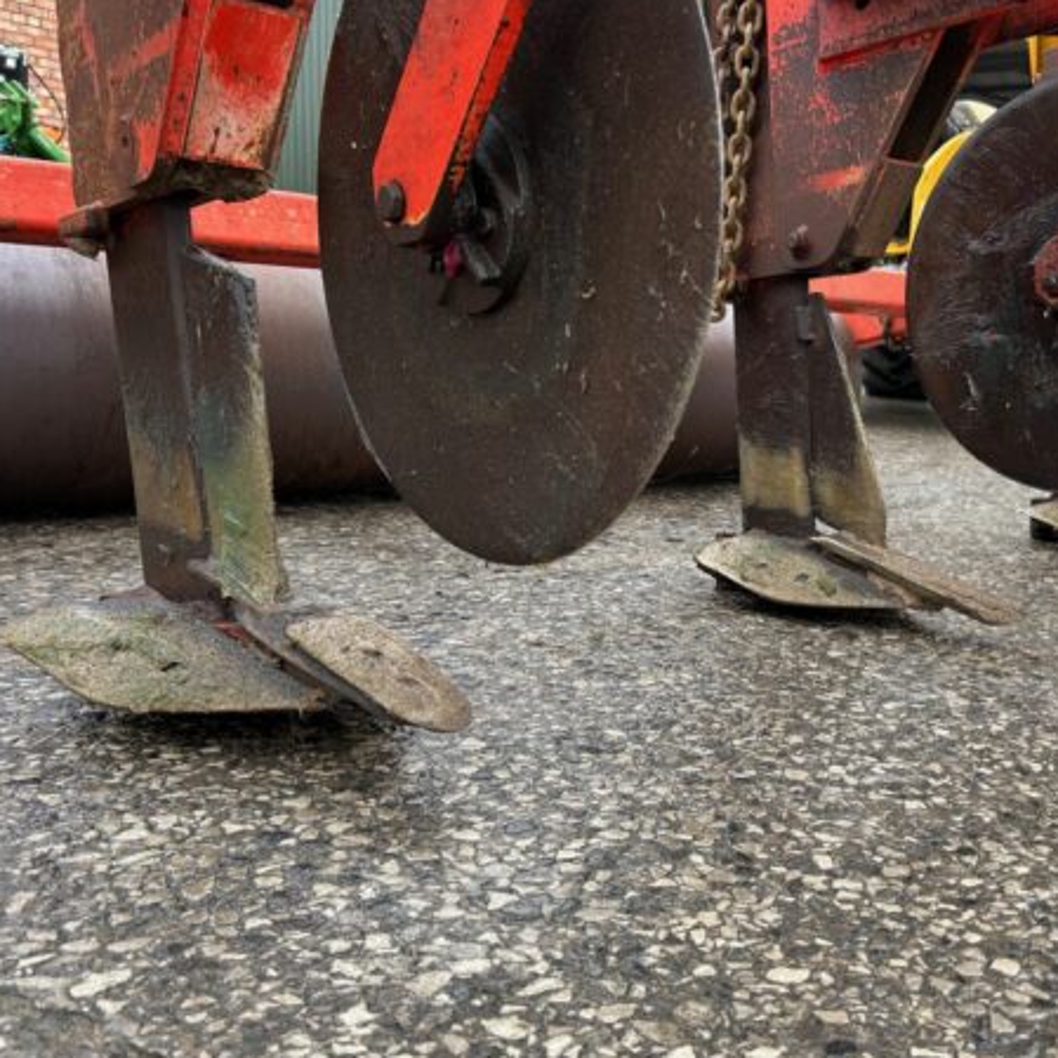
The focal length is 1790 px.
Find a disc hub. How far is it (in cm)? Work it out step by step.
Position in the image: (486, 227)
Endpoints: (470, 314), (507, 130)
Span in the image = sqrt((507 - 470)^2 + (314 - 130)^2) = 188 px
Actual span: about 15.0 cm
Distance from the camera = focal length * actual span / span in the image = 1790 * 15.0 / 188 = 142.8 cm
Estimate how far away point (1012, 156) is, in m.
2.119
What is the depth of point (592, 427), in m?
1.385
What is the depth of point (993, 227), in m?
2.127
